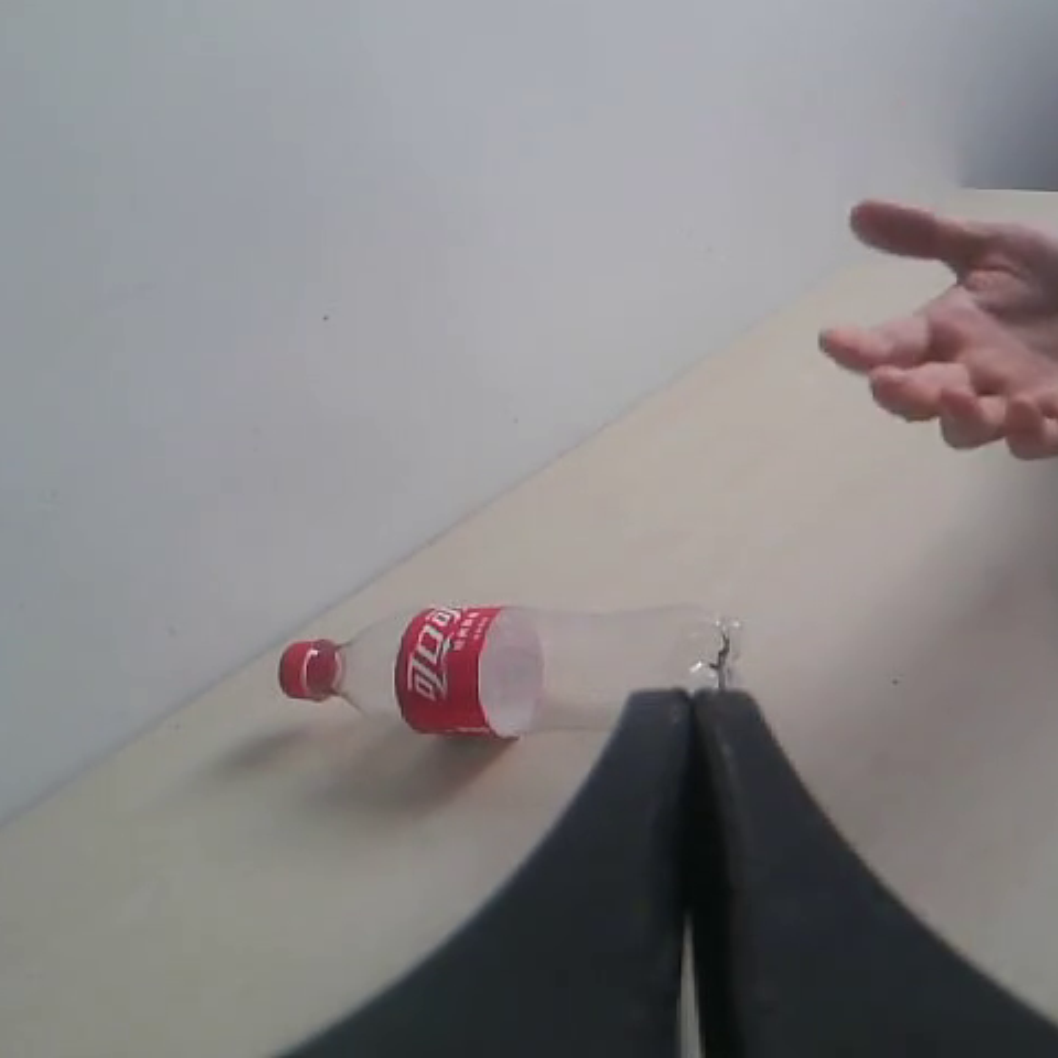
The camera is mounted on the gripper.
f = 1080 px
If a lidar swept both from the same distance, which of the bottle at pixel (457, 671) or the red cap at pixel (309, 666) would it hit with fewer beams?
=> The red cap.
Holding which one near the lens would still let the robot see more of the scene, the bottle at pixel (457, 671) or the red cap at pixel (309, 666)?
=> The red cap.
